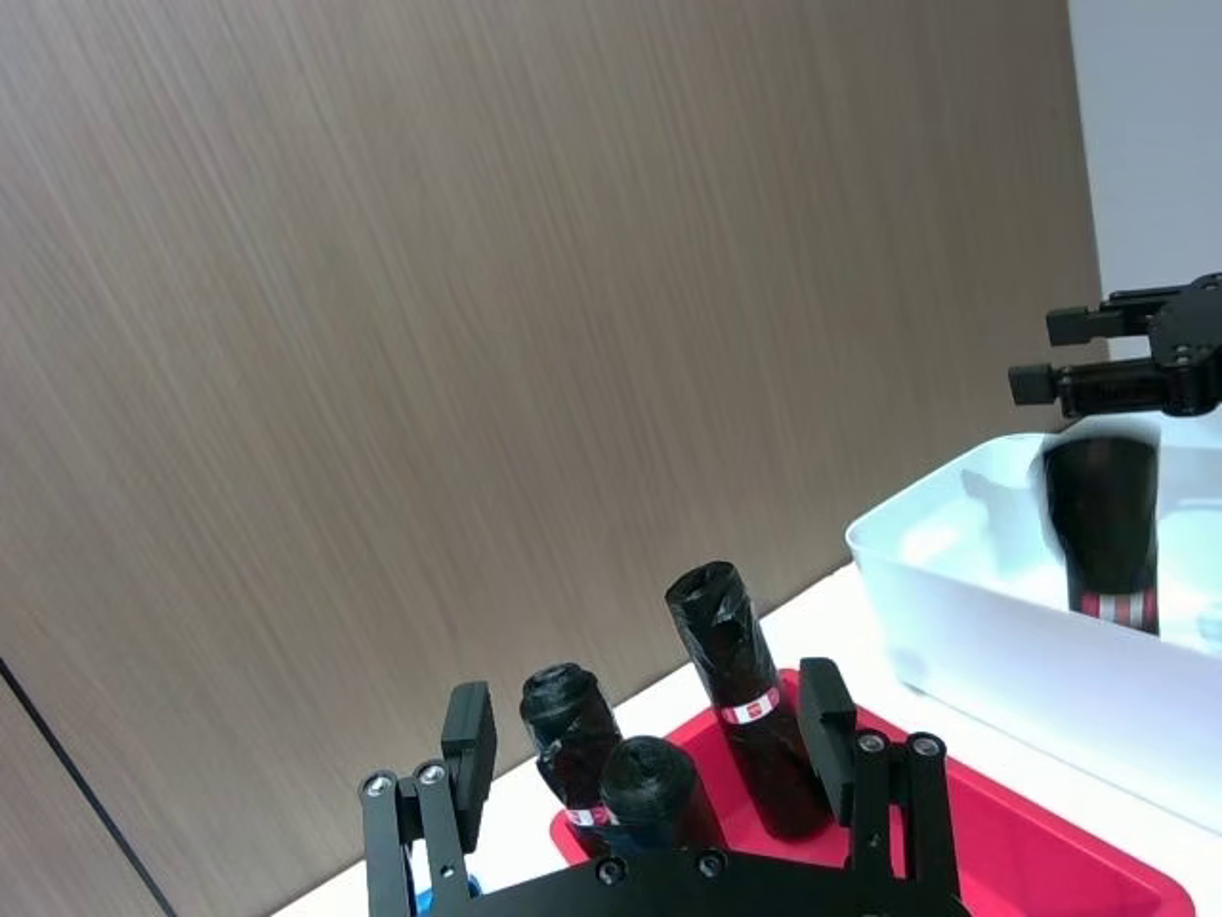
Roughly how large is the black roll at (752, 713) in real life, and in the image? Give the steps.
True size ≈ 16.3 cm
Edges: (695, 568), (800, 835)
Size in the image = √((800 - 695)² + (835 - 568)²) = 287 px
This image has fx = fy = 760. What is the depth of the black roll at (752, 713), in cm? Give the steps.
Depth = focal length × true size / size in the image = 760 × 16.3 / 287 = 43.2 cm
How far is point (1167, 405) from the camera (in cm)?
30.7
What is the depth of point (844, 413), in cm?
68.0
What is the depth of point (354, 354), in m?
0.496
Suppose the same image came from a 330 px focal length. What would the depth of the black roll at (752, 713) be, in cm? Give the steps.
Depth = focal length × true size / size in the image = 330 × 16.3 / 287 = 18.7 cm
